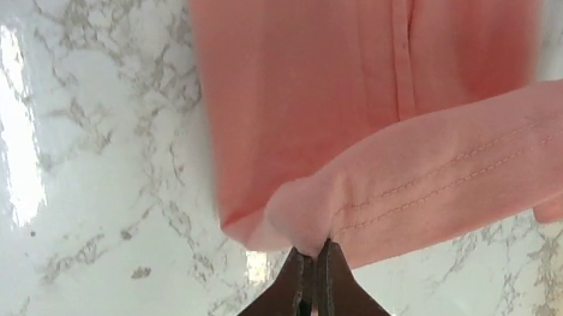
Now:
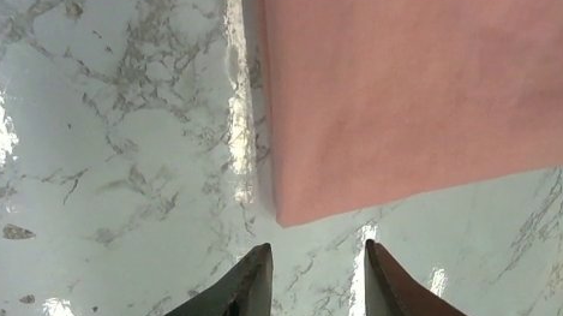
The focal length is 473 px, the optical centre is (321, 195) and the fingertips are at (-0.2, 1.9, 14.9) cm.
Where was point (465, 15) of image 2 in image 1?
[350, 4]
